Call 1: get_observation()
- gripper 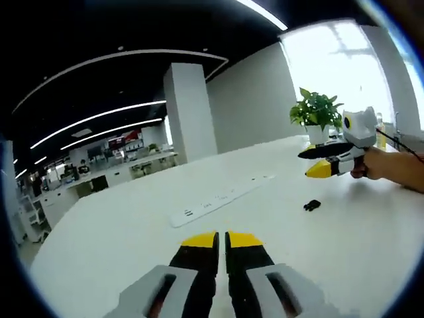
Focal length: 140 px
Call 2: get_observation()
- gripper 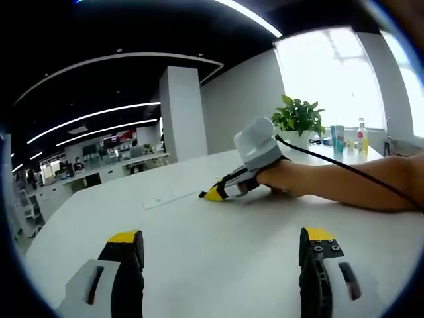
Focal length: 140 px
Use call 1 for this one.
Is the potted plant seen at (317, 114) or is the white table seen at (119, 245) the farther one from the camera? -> the potted plant
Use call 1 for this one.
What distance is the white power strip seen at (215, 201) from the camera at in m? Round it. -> around 0.3 metres
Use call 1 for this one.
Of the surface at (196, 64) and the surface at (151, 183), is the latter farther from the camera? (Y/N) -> N
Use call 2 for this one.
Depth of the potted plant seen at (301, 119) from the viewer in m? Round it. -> around 0.7 metres
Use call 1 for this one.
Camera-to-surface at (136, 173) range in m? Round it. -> around 3.0 metres
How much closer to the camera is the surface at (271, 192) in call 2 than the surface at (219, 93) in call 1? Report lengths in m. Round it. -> 3.1 metres
